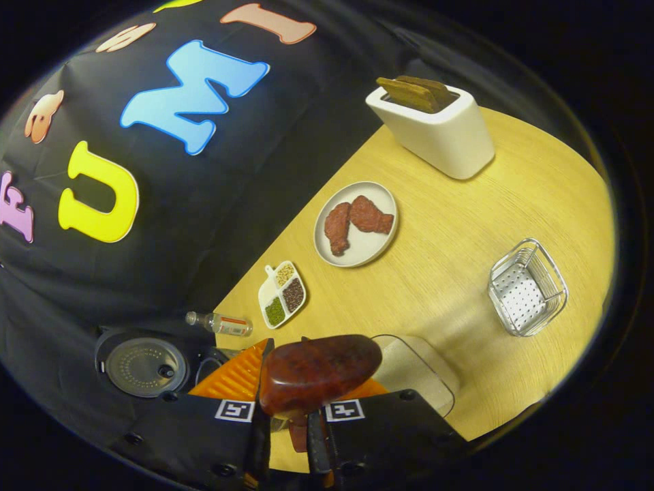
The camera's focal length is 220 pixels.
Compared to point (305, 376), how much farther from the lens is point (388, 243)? 35.2cm
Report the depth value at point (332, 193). 62.3cm
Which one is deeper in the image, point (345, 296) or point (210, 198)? point (210, 198)
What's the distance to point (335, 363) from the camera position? 6.1cm
